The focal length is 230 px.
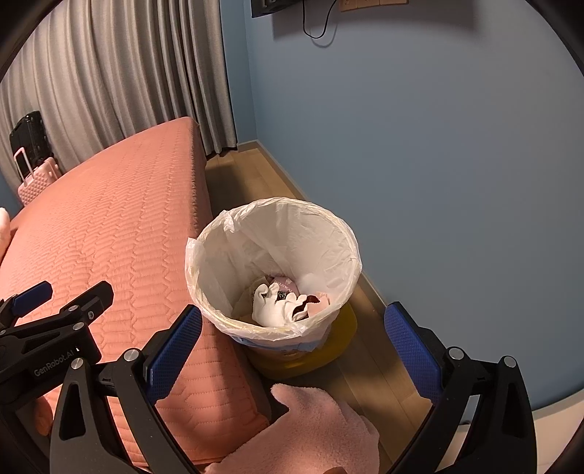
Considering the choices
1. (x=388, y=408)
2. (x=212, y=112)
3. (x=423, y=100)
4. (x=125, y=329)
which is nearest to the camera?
(x=125, y=329)

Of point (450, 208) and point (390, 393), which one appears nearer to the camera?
point (450, 208)

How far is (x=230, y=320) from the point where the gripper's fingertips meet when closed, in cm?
14.6

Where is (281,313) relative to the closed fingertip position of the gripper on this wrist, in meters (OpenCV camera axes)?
(-0.021, 0.094, 0.287)

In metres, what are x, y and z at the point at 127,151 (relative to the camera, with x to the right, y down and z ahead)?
(-0.758, -0.429, 0.768)

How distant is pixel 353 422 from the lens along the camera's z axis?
0.205 m

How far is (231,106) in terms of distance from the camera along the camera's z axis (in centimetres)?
149.5

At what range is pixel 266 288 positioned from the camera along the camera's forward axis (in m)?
0.443

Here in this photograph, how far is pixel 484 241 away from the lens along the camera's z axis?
0.340 meters

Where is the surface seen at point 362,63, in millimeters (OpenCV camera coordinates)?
(193, -492, 446)

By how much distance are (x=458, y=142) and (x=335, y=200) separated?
0.601m

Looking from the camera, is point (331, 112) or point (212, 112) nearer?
point (331, 112)

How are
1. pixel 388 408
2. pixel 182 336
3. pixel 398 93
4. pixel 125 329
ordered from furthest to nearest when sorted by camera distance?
pixel 388 408, pixel 398 93, pixel 125 329, pixel 182 336

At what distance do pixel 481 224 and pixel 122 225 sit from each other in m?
0.752

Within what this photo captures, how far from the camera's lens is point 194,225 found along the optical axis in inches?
14.89

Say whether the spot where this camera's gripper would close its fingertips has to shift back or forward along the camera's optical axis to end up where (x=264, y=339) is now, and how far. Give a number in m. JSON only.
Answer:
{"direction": "forward", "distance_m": 0.111}

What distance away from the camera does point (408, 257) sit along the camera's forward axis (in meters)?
0.599

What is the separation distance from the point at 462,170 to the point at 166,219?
0.595 metres

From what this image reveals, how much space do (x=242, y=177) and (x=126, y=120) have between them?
1074 millimetres

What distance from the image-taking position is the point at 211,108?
4.720 feet

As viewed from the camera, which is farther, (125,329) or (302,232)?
(302,232)

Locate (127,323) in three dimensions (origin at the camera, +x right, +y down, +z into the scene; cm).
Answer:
(-22.8, 10.9, 23.8)

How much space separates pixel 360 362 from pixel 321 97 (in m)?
0.942

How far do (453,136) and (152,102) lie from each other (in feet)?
5.749

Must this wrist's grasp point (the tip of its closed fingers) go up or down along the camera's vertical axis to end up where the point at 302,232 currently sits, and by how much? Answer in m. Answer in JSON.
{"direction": "up", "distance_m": 0.060}

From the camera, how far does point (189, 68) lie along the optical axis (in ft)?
3.660

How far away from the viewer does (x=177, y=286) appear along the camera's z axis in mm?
286
